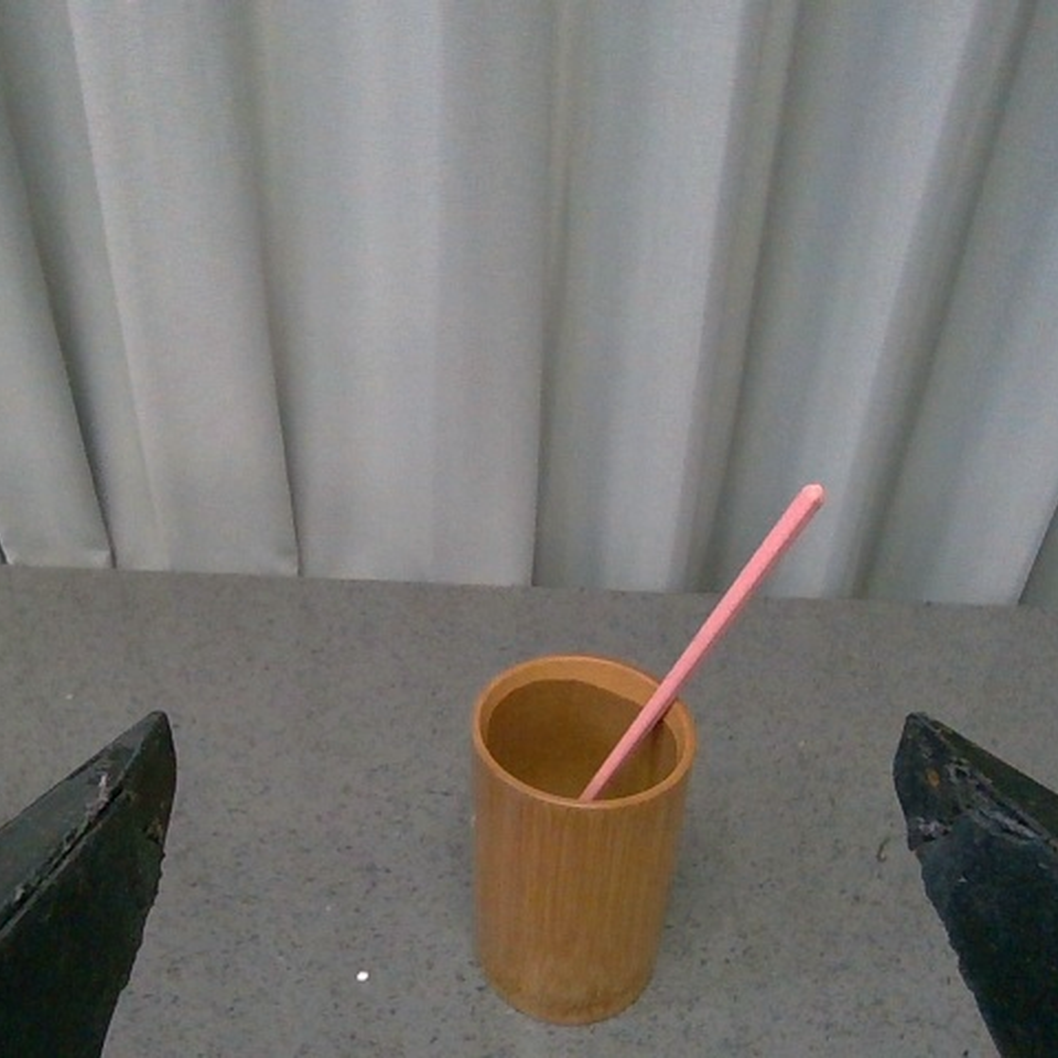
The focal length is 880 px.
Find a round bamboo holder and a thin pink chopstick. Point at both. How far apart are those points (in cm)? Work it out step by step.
Round bamboo holder: at (580, 884), depth ≈ 31.3 cm
Thin pink chopstick: at (713, 629), depth ≈ 31.1 cm
Difference in the image plane ≈ 10.3 cm
Depth difference = 31.3 - 31.1 = 0.2 cm
Distance = √(difference in the image plane² + depth difference²) = √(10.3² + 0.2²) = 10.3 cm
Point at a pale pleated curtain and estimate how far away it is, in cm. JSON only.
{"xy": [400, 265], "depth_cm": 53.3}
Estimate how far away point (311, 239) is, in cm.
54.8
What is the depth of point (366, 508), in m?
0.632
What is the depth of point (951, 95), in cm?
47.1
